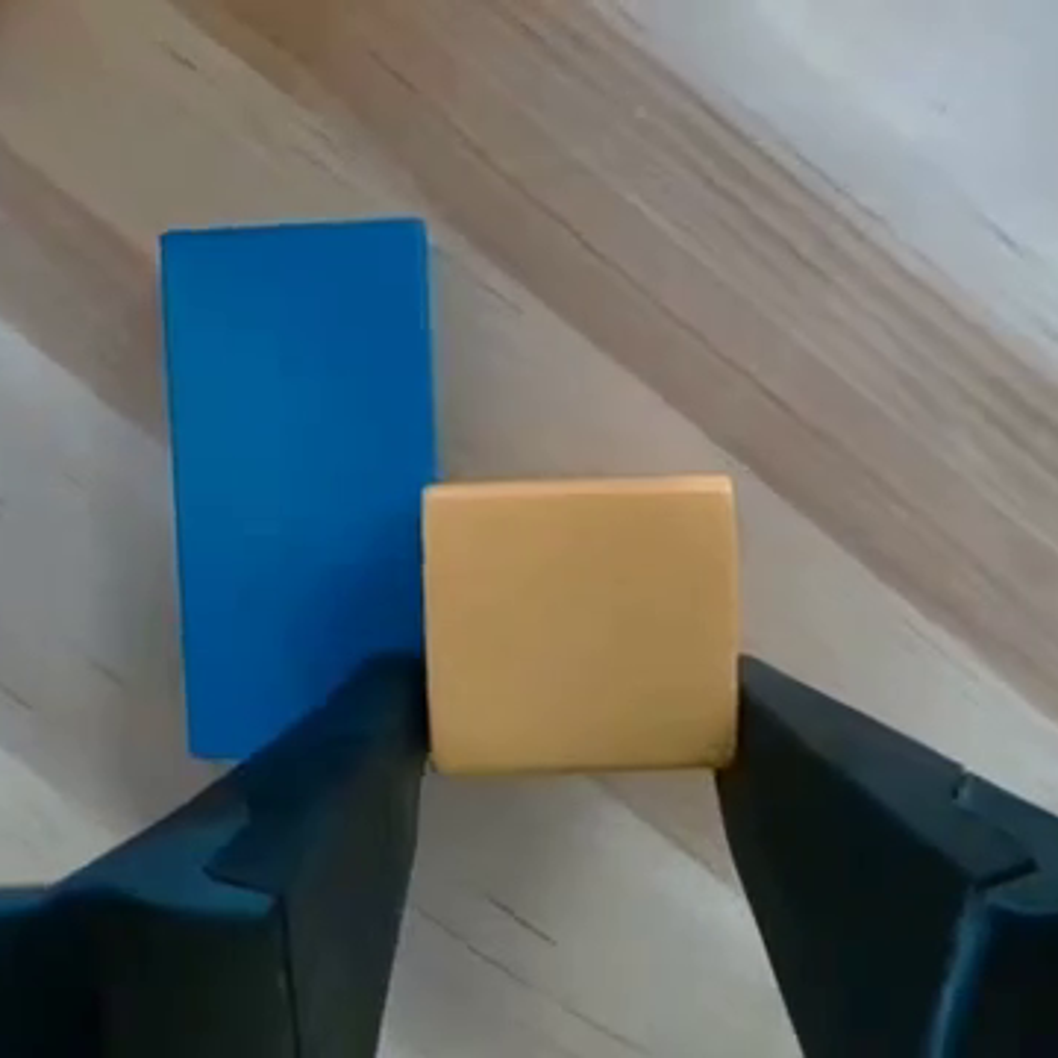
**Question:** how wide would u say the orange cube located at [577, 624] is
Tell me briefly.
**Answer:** Best guess: 3.0 cm.

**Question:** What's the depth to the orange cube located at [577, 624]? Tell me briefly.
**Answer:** Depth: 9.0 cm.

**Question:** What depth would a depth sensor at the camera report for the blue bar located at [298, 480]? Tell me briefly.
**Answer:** It's roughly 10.4 cm from the lens.

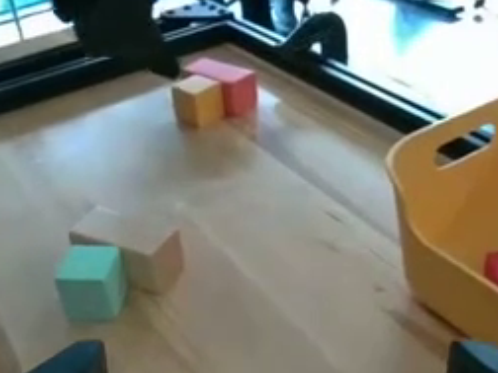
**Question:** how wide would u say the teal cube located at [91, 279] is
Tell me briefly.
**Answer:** Best guess: 3.7 cm.

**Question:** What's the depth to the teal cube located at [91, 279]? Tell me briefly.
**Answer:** Depth: 34.2 cm.

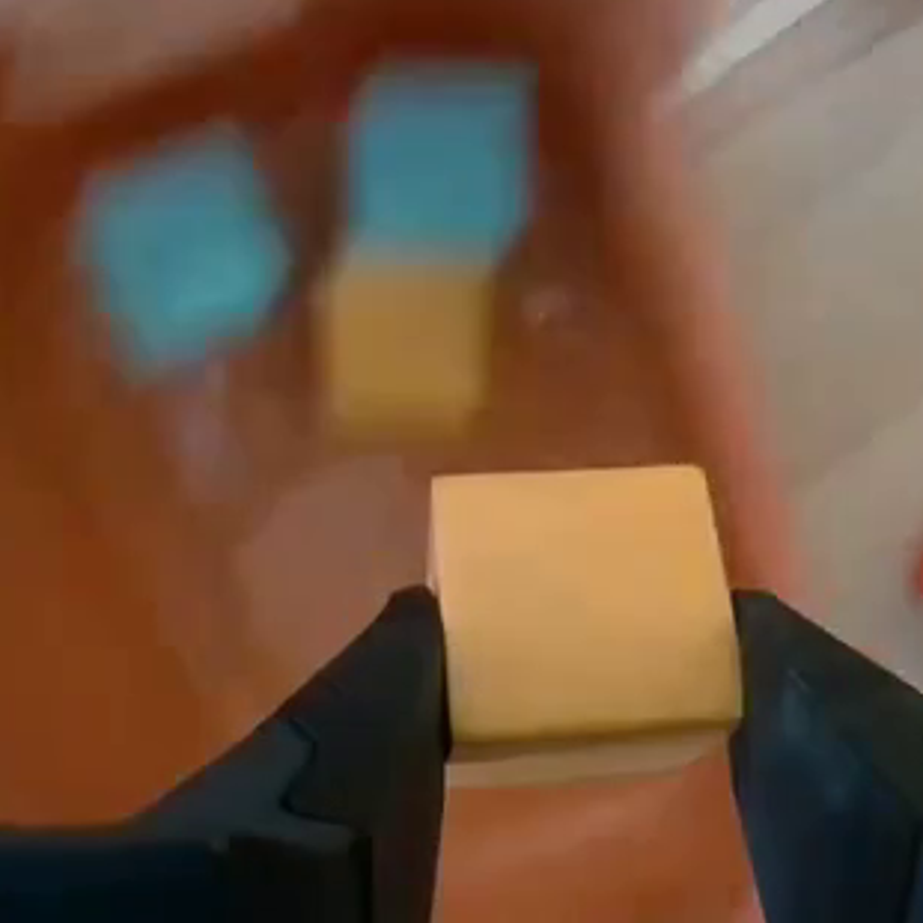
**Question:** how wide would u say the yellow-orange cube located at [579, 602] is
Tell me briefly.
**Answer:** Best guess: 3.0 cm.

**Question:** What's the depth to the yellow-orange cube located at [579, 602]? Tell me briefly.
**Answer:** Depth: 10.2 cm.

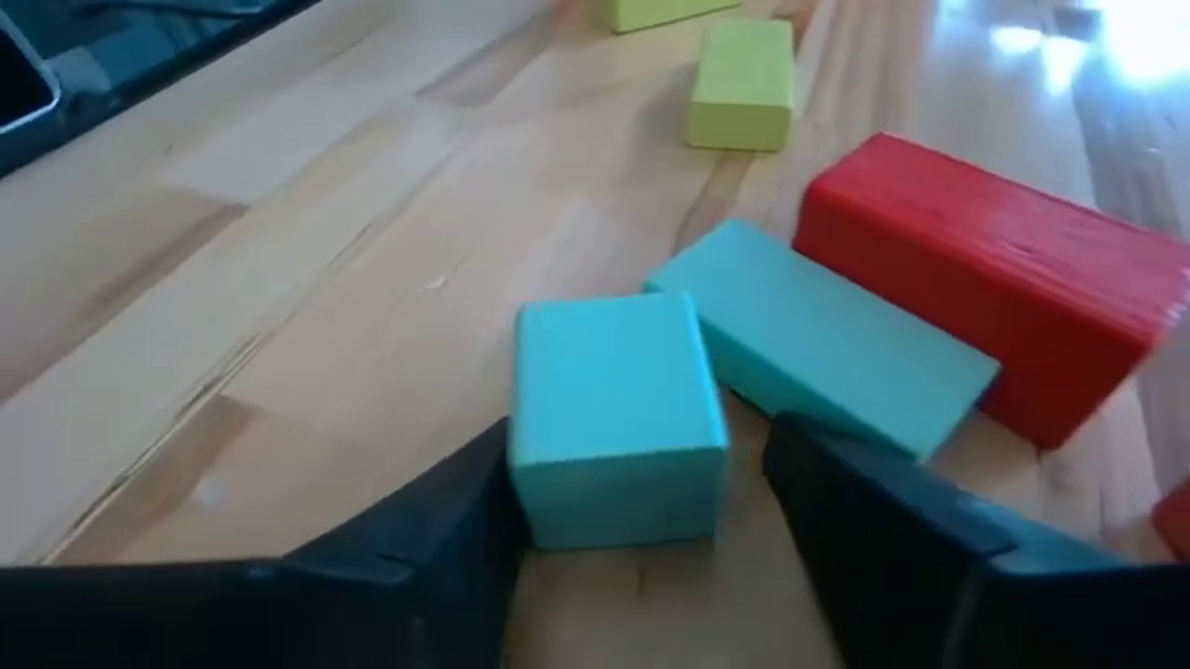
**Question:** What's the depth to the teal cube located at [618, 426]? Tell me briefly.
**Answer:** Depth: 7.8 cm.

